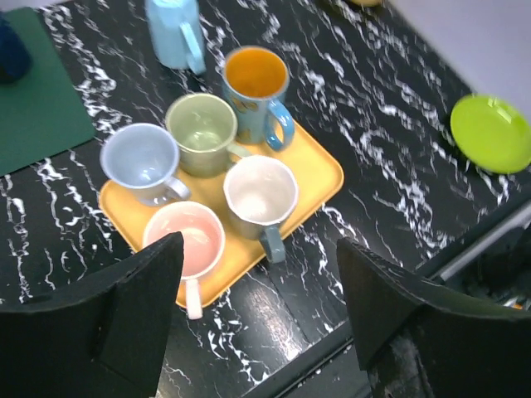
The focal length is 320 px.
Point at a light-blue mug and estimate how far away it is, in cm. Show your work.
Pixel: (177, 41)
Opposite edges: (151, 40), (201, 32)
Apparent size = √((201 - 151)² + (40 - 32)²) = 51 px
Real size ≈ 7.9 cm
Distance = focal length · real size / apparent size = 320 · 7.9 / 51 = 49.6 cm
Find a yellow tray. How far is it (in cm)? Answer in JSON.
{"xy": [318, 172], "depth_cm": 49.8}
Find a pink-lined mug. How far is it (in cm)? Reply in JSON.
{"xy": [192, 219], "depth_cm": 39.6}
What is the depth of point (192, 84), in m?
0.535
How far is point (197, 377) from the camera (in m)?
0.386
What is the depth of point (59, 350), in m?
0.058
